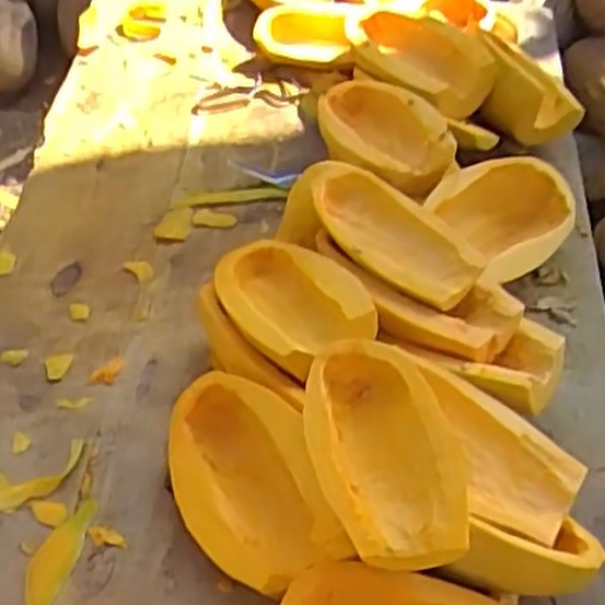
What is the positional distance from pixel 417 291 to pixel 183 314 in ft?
0.918

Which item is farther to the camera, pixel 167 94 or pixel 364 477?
pixel 167 94

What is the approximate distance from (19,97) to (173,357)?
3.950 feet

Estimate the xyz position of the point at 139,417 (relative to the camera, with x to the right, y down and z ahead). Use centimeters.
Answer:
(-16.7, 11.8, 85.4)

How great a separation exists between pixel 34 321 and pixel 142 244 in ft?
0.523

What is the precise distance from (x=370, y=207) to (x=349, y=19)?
376mm

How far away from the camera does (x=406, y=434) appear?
2.175 ft

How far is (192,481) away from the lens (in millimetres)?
758

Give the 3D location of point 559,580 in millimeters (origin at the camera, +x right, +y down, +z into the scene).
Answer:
(196, 212, 635)

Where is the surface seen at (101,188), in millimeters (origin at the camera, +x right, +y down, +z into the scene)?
(-261, -146, 1109)

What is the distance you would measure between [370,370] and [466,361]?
0.116m

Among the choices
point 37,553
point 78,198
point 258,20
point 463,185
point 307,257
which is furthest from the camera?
point 258,20

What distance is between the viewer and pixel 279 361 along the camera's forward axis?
2.482 ft

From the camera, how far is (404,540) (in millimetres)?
613

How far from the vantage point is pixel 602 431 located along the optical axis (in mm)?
836

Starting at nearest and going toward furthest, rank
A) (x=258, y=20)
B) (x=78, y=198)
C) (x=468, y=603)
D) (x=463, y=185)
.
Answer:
1. (x=468, y=603)
2. (x=463, y=185)
3. (x=78, y=198)
4. (x=258, y=20)

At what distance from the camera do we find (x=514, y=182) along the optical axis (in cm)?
95.8

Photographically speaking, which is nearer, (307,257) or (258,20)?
(307,257)

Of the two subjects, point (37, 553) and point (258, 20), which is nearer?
point (37, 553)

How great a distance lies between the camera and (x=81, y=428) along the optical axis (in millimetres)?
842

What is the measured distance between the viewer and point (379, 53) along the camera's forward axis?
1120 mm

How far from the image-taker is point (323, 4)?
121.7 centimetres

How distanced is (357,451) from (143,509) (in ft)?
0.746
